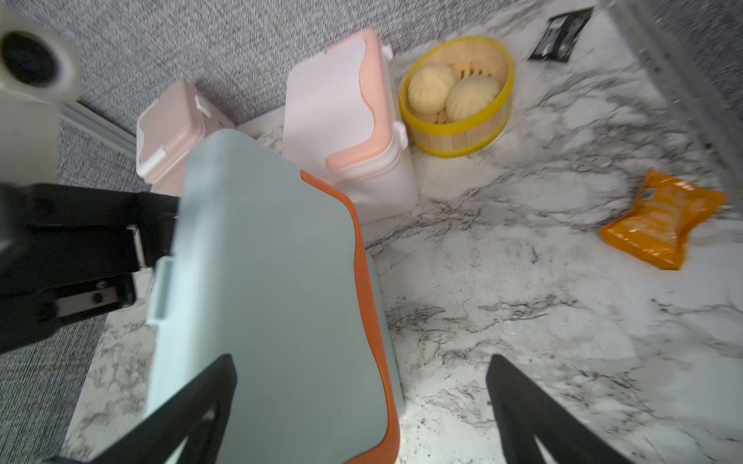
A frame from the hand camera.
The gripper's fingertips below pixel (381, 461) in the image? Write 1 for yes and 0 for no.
0.

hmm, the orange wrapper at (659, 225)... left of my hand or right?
Pretty sure it's right.

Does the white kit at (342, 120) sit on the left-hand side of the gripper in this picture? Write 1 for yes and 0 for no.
1

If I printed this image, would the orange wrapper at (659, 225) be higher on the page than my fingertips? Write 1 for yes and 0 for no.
1.

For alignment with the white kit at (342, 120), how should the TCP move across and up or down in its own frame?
Move 3cm left and 5cm up.

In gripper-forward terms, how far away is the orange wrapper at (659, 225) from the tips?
Close to 18cm.

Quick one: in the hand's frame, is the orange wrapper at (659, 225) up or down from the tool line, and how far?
You'd move 3cm down.

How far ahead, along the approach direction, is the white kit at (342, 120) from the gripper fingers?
That'd be 28cm.

